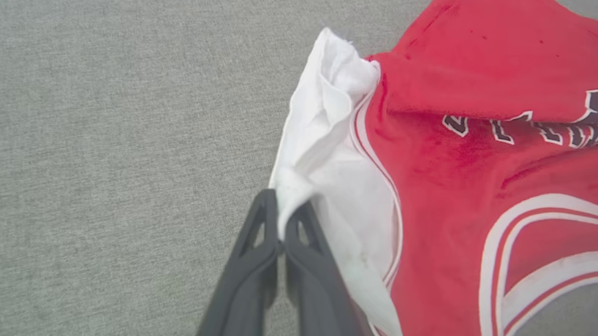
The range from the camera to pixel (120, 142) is twenty-one centimetres.
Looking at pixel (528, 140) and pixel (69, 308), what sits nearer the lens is pixel (69, 308).
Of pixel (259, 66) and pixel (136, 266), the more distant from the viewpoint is pixel (259, 66).
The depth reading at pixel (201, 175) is twenty-one centimetres.
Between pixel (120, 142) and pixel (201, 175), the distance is five centimetres.
